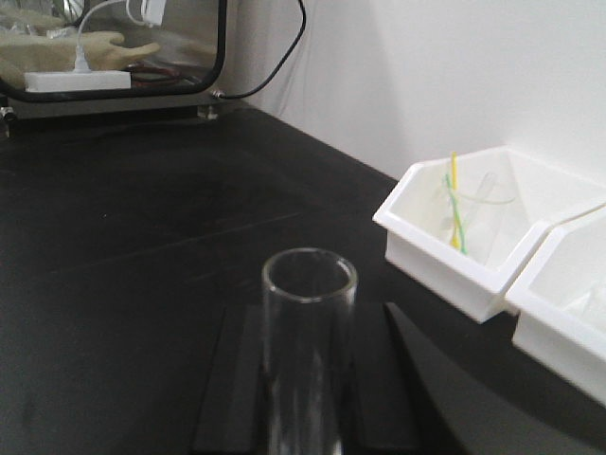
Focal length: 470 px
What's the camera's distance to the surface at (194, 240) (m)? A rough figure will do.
0.54 meters
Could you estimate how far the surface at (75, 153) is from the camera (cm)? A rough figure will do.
71 centimeters
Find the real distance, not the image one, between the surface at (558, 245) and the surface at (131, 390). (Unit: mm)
370 millimeters
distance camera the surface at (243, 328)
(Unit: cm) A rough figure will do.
10 centimeters
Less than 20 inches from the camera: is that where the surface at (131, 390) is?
yes
